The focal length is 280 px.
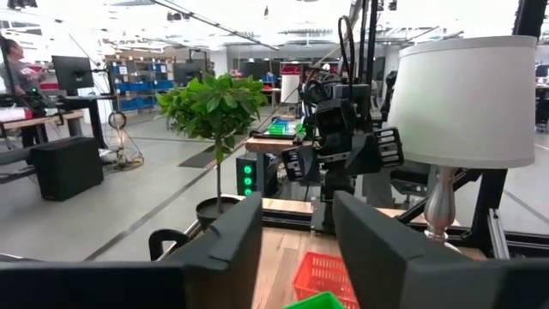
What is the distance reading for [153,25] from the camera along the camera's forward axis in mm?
5415

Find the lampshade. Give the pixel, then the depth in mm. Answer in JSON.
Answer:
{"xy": [467, 98], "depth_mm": 443}

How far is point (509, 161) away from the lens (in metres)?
0.441

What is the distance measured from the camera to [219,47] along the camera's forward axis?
18.141 ft

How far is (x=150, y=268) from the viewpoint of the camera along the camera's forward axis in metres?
0.033

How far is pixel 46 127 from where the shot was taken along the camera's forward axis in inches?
130.65

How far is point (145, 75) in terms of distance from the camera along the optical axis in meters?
5.666

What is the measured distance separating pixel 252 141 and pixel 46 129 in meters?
2.959

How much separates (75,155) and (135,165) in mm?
1048

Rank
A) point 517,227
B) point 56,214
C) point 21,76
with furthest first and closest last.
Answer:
1. point 21,76
2. point 56,214
3. point 517,227

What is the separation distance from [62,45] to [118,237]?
165.45 inches

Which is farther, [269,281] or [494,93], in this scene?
[269,281]

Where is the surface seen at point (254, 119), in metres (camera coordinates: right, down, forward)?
(-0.049, -0.083, 0.624)

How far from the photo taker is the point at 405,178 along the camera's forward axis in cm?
203.5

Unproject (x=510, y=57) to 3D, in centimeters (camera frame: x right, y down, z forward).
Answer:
(36.0, -15.2, 42.2)

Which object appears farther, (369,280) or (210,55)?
(210,55)

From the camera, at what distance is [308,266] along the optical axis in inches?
23.22

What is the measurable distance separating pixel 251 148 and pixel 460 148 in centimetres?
149.8
